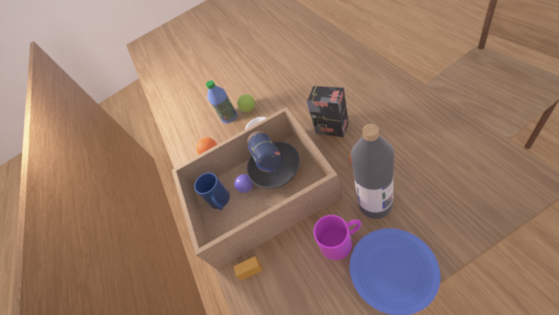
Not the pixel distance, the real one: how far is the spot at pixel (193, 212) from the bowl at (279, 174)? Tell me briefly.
0.277 m or so.
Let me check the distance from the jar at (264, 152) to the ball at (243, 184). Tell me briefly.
0.132 m
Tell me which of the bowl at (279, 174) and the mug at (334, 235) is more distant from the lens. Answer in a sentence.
The bowl is more distant.
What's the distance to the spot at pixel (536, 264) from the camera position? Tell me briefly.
Somewhere near 1.364 m.
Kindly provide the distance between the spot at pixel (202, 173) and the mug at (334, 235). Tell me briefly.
Estimated: 0.456 m.
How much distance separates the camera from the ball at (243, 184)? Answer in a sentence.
It's 0.934 m away.
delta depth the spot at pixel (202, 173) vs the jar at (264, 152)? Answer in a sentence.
The gap is 0.135 m.
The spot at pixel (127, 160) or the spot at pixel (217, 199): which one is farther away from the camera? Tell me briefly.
The spot at pixel (127, 160).
